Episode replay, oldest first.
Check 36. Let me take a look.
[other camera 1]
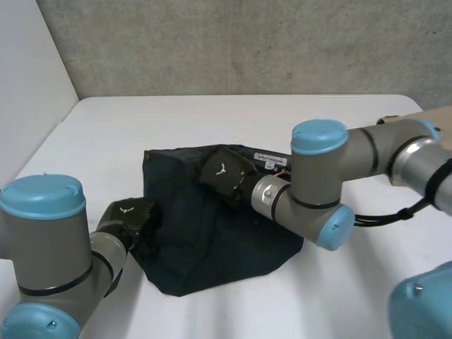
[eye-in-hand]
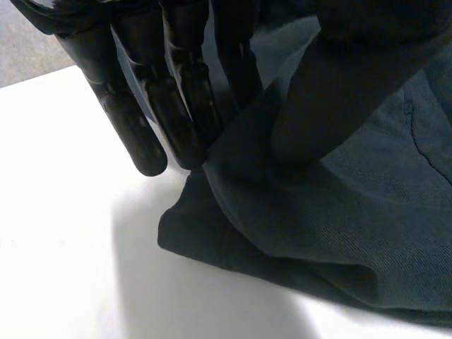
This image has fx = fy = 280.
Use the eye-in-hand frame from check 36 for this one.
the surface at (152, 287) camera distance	20cm
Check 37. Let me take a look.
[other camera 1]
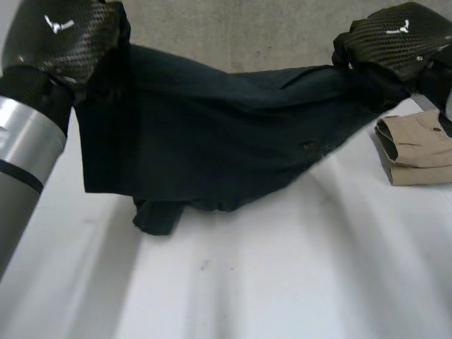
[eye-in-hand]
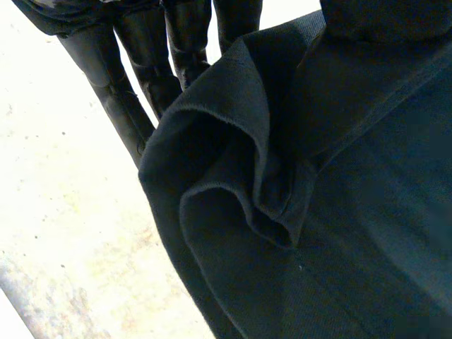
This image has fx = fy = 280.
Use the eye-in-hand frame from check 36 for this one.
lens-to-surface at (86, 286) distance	21cm
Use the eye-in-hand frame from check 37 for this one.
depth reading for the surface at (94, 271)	65cm
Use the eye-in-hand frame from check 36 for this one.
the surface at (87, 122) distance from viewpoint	32cm
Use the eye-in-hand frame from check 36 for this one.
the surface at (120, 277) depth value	21cm
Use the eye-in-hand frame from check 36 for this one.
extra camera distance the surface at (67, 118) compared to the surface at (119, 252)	11cm
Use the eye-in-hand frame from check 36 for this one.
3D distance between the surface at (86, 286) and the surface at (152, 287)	5cm
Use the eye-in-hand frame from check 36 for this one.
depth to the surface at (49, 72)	62cm
